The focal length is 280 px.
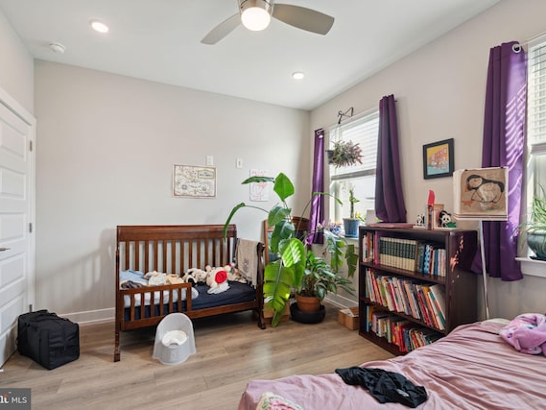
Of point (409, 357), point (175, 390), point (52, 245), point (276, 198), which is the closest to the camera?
point (409, 357)

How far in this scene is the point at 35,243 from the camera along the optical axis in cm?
271

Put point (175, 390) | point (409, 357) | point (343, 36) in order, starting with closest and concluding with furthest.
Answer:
point (409, 357)
point (175, 390)
point (343, 36)

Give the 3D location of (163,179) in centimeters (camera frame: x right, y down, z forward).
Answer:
(-128, -30, 325)

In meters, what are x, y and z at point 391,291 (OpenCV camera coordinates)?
(1.01, 0.73, 2.36)

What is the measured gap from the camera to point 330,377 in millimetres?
1256

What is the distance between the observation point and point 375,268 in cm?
257

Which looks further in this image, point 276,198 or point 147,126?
point 276,198

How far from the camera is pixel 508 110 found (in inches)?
72.8

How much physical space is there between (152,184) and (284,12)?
2.28m

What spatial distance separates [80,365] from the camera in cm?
214

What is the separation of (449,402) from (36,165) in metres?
3.63

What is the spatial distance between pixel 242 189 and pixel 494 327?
2819 millimetres

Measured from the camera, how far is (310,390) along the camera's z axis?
1.15m

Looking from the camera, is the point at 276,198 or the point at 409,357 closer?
the point at 409,357

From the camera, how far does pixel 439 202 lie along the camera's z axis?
238 cm

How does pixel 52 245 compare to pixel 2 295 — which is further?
pixel 52 245

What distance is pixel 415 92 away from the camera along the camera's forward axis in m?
2.58

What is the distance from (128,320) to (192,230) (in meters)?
1.15

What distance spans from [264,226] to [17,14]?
111 inches

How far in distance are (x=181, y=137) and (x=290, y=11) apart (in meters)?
2.06

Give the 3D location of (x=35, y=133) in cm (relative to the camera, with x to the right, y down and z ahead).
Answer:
(-234, -70, 271)

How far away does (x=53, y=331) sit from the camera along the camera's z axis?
6.95ft
